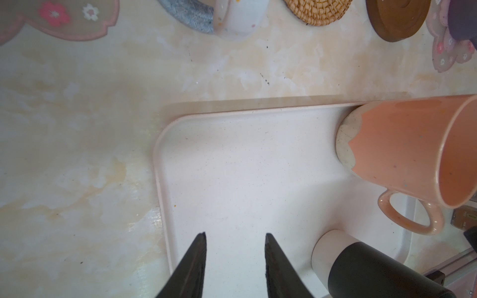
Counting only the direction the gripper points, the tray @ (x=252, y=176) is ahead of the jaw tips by 85 millimeters.
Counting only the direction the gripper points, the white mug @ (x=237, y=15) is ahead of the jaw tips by 27 millimeters.
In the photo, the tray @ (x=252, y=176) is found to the right of the gripper.
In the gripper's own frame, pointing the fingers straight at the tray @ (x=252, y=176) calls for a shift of 18 millimeters to the right and 20 millimeters down.
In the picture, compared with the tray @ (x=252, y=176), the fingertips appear lower.
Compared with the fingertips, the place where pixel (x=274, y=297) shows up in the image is lower.
